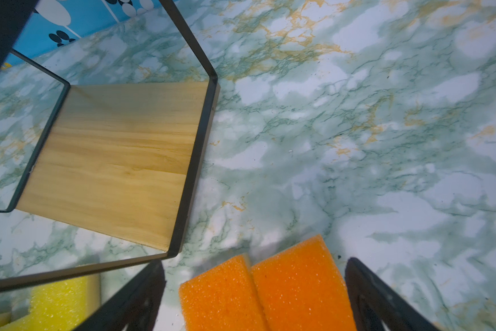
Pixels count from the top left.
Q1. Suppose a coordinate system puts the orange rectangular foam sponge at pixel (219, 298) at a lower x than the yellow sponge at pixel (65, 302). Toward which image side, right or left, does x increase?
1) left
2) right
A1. 1

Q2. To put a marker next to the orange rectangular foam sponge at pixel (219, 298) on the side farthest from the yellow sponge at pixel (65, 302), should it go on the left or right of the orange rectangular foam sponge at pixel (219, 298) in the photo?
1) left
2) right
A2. 2

